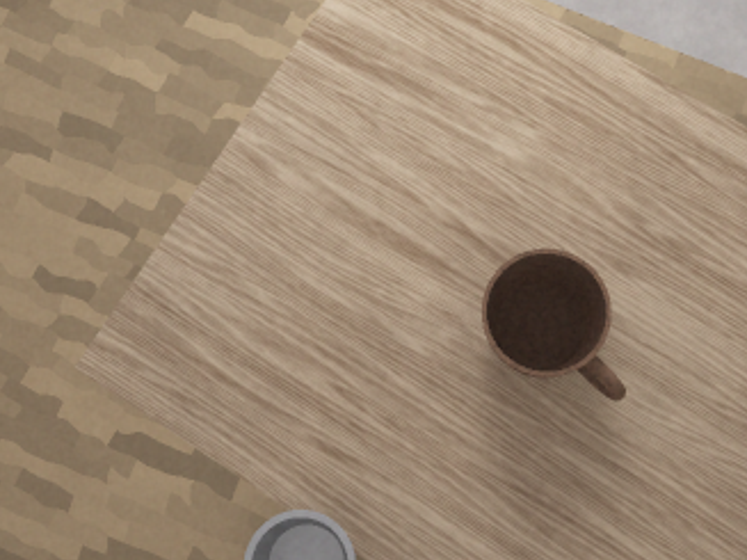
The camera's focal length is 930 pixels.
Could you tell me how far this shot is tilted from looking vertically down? 13 deg
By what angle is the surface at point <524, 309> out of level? 0 deg
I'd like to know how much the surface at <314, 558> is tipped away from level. 0 deg
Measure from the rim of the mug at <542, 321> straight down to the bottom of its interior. 6.2 cm
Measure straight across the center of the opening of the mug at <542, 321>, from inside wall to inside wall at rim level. 7.1 cm
